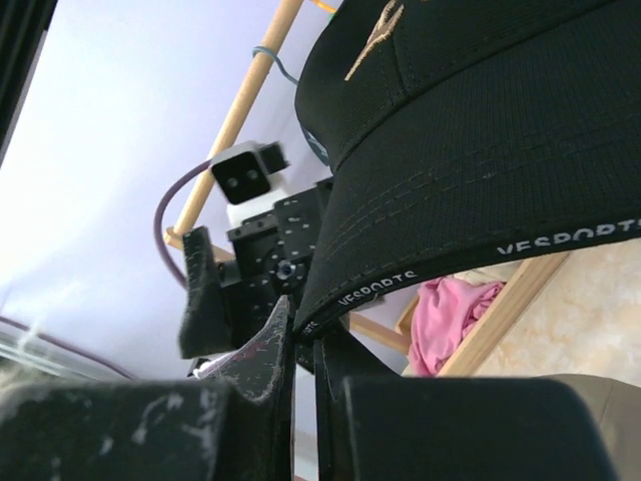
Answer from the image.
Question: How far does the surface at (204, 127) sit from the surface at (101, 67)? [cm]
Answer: around 20.6 centimetres

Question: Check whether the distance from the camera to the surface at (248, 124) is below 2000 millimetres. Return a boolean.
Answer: true

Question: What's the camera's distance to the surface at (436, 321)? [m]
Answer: around 0.751 metres

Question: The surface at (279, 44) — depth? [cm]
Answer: around 58.2 centimetres

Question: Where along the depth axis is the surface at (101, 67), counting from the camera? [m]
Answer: around 0.705 metres

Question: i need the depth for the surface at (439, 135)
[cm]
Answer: around 10.2 centimetres

